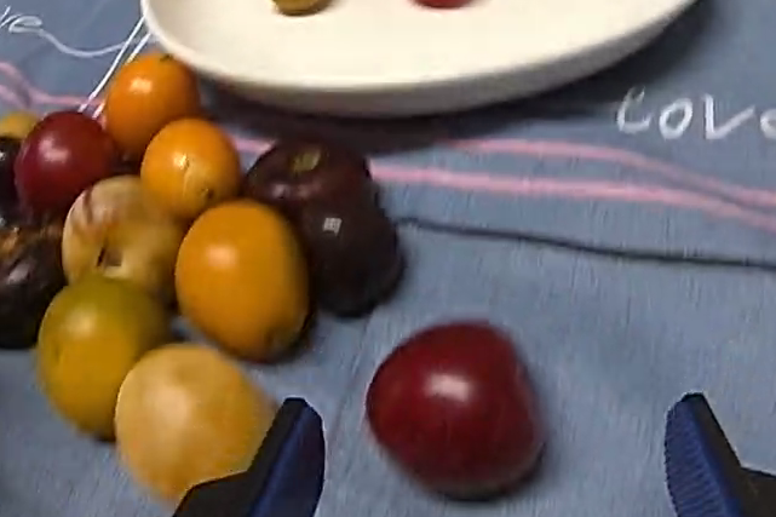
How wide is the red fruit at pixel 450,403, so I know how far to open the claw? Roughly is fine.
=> 34 mm.
